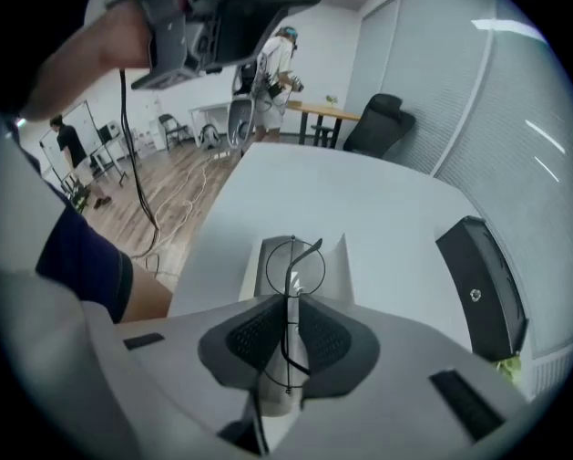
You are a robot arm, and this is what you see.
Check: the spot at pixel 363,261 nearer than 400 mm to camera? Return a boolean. True
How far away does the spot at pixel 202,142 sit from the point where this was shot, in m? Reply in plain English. Measured from the camera, the spot at pixel 202,142 is 2.132 m away.
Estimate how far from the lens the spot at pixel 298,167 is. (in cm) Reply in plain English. The distance from the camera to the spot at pixel 298,167 is 30.2 cm.
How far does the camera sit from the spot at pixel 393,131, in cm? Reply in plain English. Relative to the camera, the spot at pixel 393,131 sits at a depth of 76.1 cm.
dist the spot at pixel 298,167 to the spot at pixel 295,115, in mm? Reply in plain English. The actual distance between the spot at pixel 298,167 and the spot at pixel 295,115 is close to 2920 mm.
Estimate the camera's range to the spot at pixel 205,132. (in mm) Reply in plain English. The z-distance from the camera to the spot at pixel 205,132 is 2090 mm.
